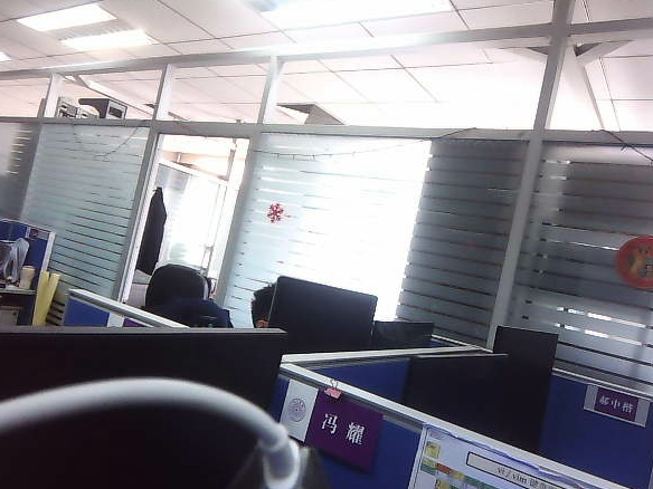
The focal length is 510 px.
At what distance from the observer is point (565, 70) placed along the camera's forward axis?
1.987 m

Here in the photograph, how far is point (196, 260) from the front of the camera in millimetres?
3787

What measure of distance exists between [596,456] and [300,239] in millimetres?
1428

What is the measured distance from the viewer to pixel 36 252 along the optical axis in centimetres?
355.0

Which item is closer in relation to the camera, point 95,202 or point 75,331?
point 75,331

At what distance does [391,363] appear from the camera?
1.150m

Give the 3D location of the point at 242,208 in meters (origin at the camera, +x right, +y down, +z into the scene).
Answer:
(-0.429, -0.185, 2.587)

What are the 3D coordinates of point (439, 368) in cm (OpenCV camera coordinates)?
(24.6, 27.1, 109.4)

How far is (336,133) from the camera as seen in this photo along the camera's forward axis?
2323 millimetres

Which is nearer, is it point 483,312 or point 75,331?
point 75,331

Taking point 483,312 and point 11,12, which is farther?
point 11,12

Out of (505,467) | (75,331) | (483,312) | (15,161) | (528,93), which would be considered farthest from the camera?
(15,161)

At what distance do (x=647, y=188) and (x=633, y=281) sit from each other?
30.3 centimetres

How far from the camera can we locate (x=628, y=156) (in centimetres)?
166.0

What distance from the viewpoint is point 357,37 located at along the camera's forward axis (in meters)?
2.842

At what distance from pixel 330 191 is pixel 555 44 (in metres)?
1.053

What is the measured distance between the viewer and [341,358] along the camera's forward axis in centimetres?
103.0

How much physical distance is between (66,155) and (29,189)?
47.2 centimetres

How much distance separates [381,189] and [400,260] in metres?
0.326

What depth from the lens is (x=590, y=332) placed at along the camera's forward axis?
164.1cm

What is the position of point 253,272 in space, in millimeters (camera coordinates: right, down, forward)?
(-359, 140, 2486)

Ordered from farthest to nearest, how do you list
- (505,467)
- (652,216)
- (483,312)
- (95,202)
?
(95,202), (483,312), (652,216), (505,467)

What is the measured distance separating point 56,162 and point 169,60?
4.086ft
